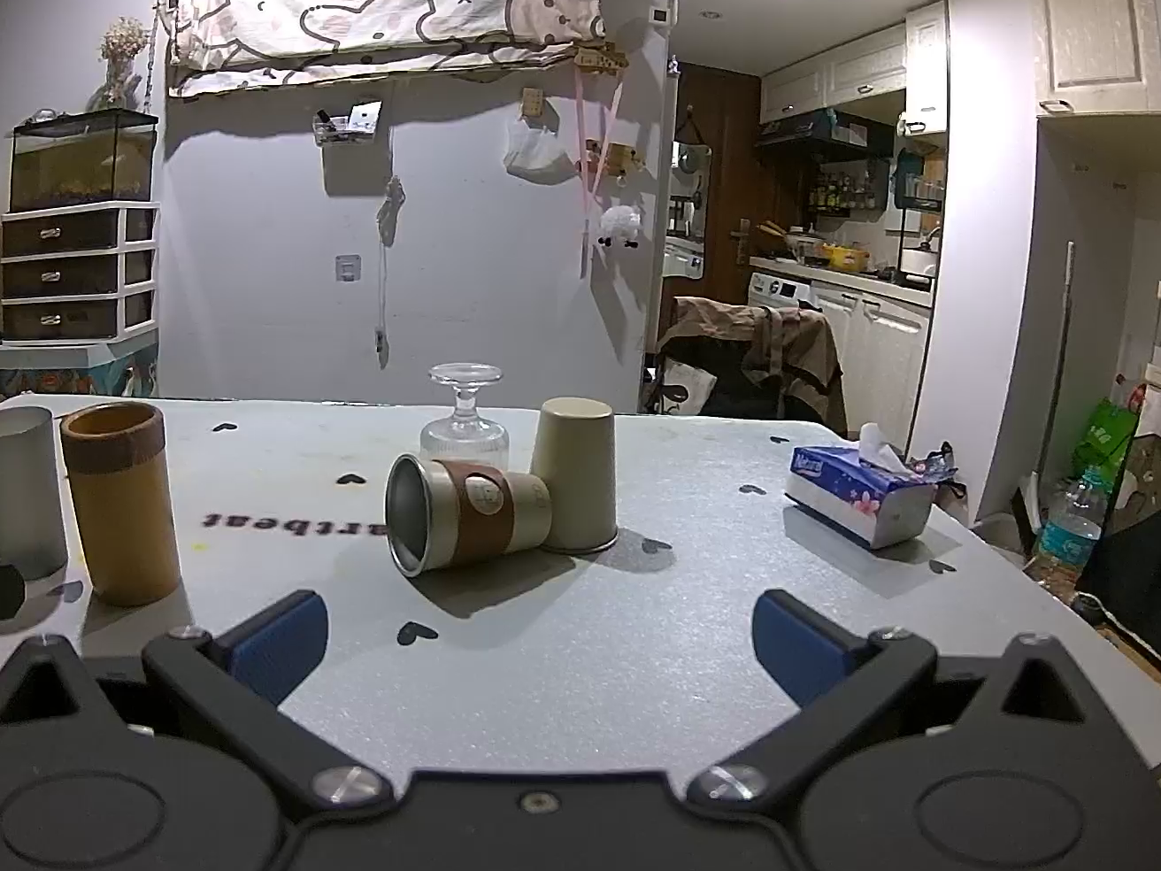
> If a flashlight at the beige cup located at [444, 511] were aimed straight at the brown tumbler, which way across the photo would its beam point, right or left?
left
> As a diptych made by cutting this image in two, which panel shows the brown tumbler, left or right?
left
